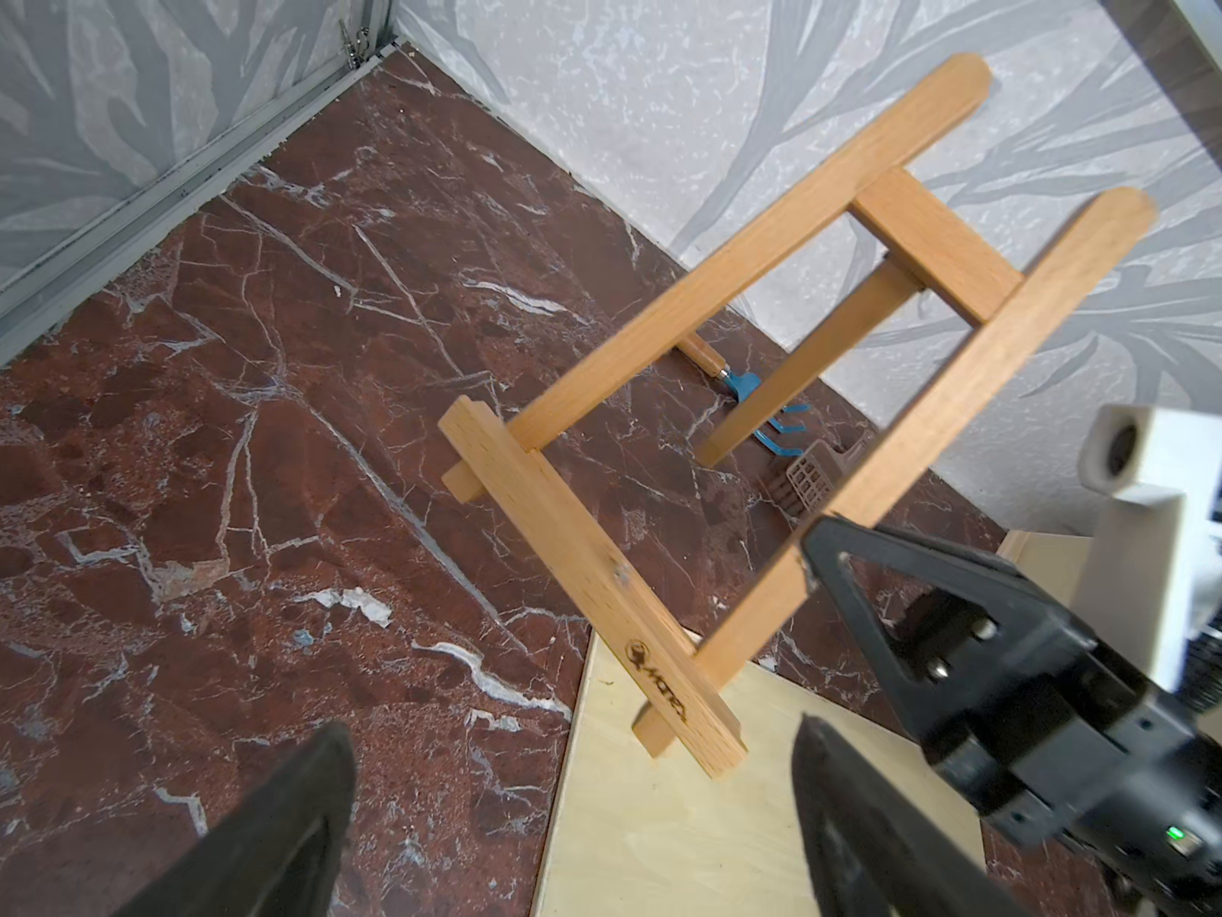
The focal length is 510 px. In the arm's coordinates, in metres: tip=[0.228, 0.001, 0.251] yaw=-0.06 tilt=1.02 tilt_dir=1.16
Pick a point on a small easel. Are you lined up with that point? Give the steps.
Small easel: at (942, 259)
Going straight down, the gripper lands at: (360, 737)
Offset right in the image ≈ 0.137 m
Offset up in the image ≈ 0.147 m
Image right, in the arm's axes = (cos(yaw), sin(yaw)) = (cos(-0.06), sin(-0.06)) = (0.998, -0.060)
Image up, in the arm's axes = (-sin(yaw), cos(yaw)) = (0.060, 0.998)
Move = offset right * image right + offset up * image up = 0.137 * (0.998, -0.060) + 0.147 * (0.060, 0.998) = (0.146, 0.138) m
Goal = tip + move = (0.228, 0.001) + (0.146, 0.138) = (0.374, 0.139) m
Length of the move = sqrt(0.146^2 + 0.138^2) = 0.201 m
Lined up (within 0.02 m)? 0.201 >= 0.02, so no
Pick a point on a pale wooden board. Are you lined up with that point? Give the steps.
Pale wooden board: at (662, 838)
Going straight down, the gripper lands at: (360, 737)
Offset right in the image ≈ 0.200 m
Offset up in the image ≈ -0.059 m
Image right, in the arm's axes = (cos(yaw), sin(yaw)) = (cos(-0.06), sin(-0.06)) = (0.998, -0.060)
Image up, in the arm's axes = (-sin(yaw), cos(yaw)) = (0.060, 0.998)
Move = offset right * image right + offset up * image up = 0.200 * (0.998, -0.060) + (-0.059) * (0.060, 0.998) = (0.196, -0.071) m
Goal = tip + move = (0.228, 0.001) + (0.196, -0.071) = (0.424, -0.070) m
Length of the move = sqrt(0.196^2 + (-0.071)^2) = 0.208 m
Lined up (within 0.02 m)? 0.208 >= 0.02, so no
